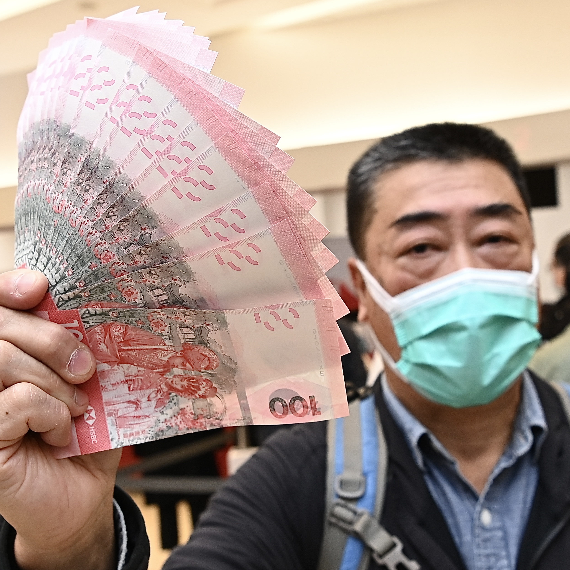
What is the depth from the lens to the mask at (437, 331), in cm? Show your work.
Edges: (356, 266), (539, 266)
Real size parallel to the image plane ≈ 15.5 cm
Size in pixels = 539 - 356 = 183 px
Focal length ≈ 650 px
Depth = focal length × real size / size in pixels = 650 × 15.5 / 183 = 55.1 cm
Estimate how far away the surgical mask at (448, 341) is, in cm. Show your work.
Edges: (355, 264), (538, 264)
Real size parallel to the image plane ≈ 15.5 cm
Size in pixels = 538 - 355 = 183 px
Depth = focal length × real size / size in pixels = 650 × 15.5 / 183 = 55.1 cm
